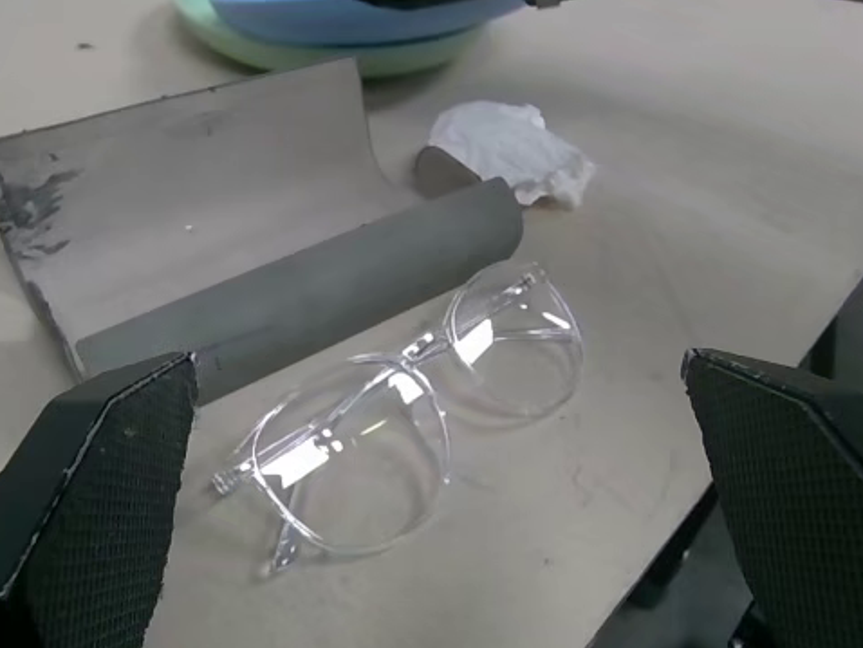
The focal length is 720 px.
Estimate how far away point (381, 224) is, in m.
0.226
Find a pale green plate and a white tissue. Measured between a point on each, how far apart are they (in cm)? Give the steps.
Pale green plate: at (390, 60), depth: about 35.5 cm
White tissue: at (495, 139), depth: about 27.9 cm
Gap across the image: about 7.1 cm
Depth gap = 35.5 - 27.9 = 7.6 cm
Total distance = sqrt(gap across the image^2 + depth gap^2) = sqrt(7.1^2 + 7.6^2) = 10.4 cm
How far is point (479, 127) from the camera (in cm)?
28.1
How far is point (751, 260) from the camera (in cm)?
27.7
